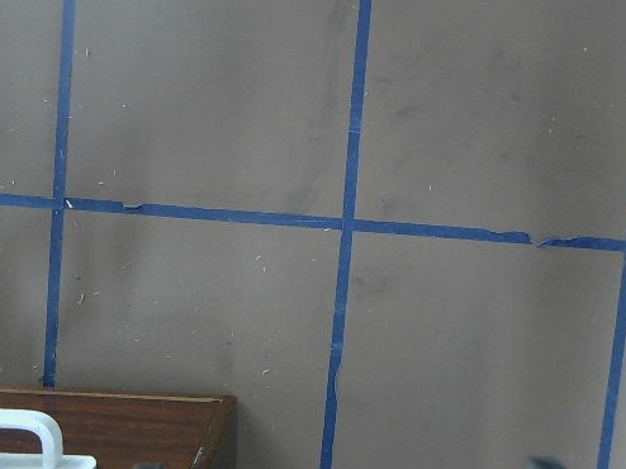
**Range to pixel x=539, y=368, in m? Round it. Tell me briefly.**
Looks like 0.50 m.

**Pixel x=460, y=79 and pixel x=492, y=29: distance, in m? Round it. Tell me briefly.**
Roughly 0.05 m.

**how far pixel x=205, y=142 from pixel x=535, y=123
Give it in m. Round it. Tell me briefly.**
My estimate is 0.27 m.

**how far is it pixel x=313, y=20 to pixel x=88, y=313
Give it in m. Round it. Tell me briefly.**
They're about 0.31 m apart.

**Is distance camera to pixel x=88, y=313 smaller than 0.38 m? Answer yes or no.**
no

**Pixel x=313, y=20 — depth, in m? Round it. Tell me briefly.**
Roughly 0.49 m.

